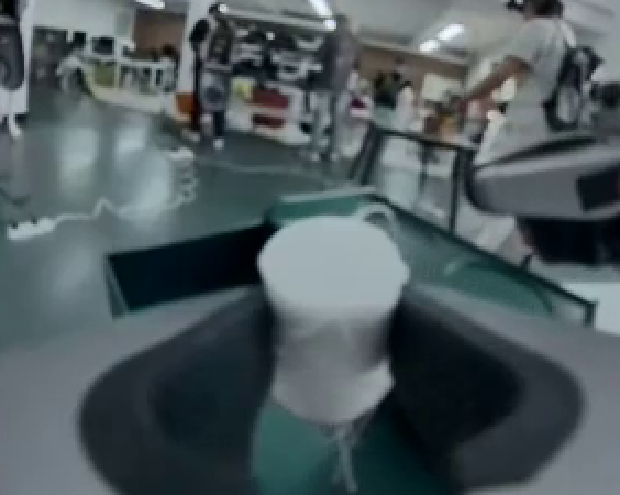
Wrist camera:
Of the spot at (449,256) and the spot at (264,130), the camera is farther from the spot at (264,130).
Of the box near (194,262) and the spot at (267,34), the camera is farther from the spot at (267,34).
Of the spot at (128,12) and the spot at (212,78), the camera is farther from the spot at (128,12).
